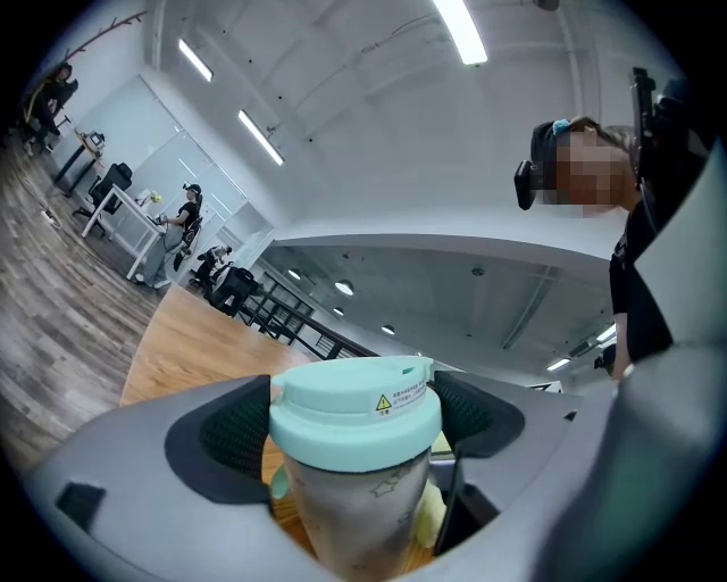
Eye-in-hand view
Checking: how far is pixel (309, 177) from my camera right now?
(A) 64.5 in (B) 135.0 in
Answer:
B
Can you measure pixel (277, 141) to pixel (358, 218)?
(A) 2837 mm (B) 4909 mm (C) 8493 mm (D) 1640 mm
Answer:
A
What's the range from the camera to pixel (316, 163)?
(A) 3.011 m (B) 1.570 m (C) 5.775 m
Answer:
A
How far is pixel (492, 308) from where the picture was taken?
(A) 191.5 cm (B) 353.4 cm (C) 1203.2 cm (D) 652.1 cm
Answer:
B
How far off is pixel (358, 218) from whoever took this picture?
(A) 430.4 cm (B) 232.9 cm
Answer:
B
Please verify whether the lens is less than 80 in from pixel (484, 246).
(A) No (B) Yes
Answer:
B
